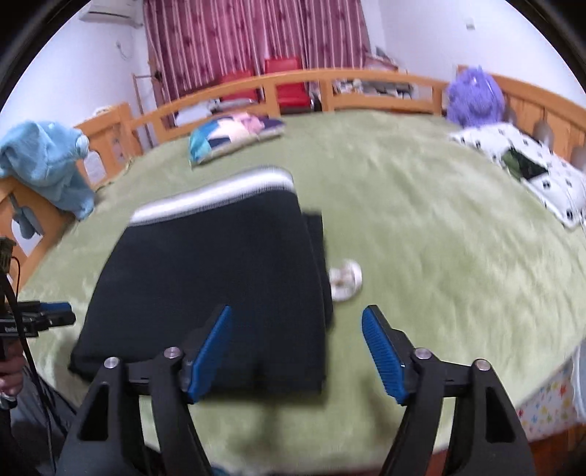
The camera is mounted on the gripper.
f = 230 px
Looking at this photo, is pixel column 296, row 168 or pixel column 318, row 326 farther from where the picture was taken? Return JSON.
Answer:
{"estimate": "pixel column 296, row 168"}
Report the depth value at the white drawstring at column 344, row 280. (Unit: m) Return JSON.
Answer:
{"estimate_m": 0.253}
the depth at pixel column 332, row 350? (Unit: m) Return JSON.
Answer:
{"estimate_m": 0.194}
